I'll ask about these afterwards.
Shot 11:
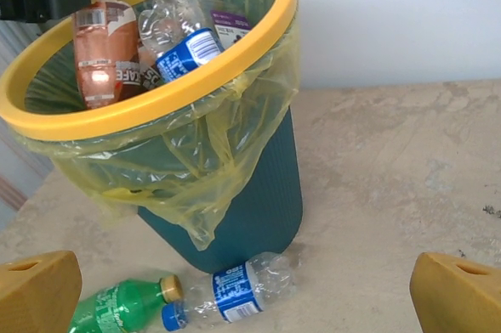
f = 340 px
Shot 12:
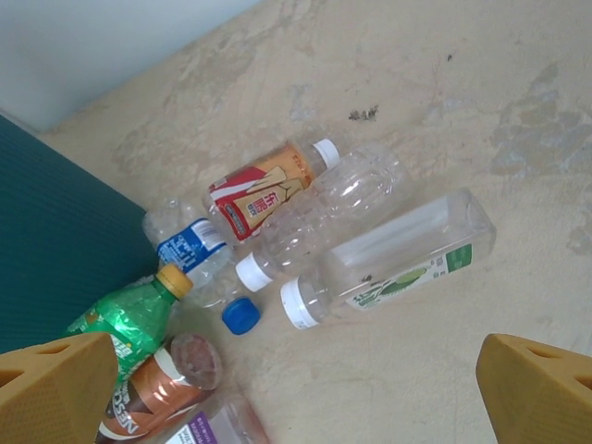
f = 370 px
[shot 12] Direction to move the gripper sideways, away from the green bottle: right.
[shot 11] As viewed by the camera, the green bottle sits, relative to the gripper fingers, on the left.
